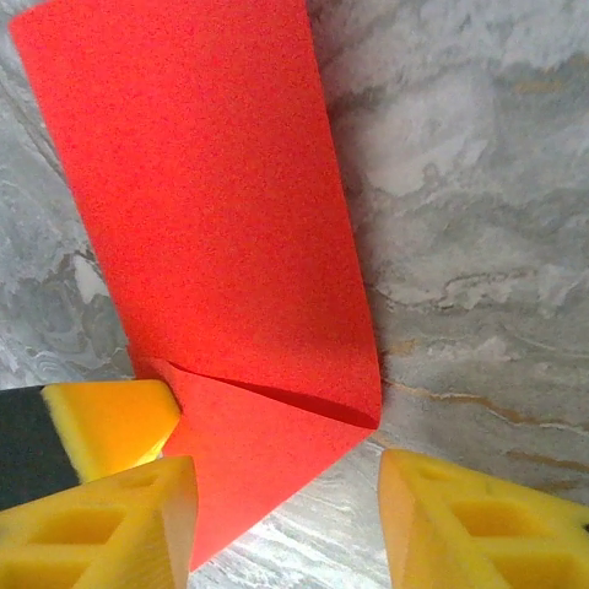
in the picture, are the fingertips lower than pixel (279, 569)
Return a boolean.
false
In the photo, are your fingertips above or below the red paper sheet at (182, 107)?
below
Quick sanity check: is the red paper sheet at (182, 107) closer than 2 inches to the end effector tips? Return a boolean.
false
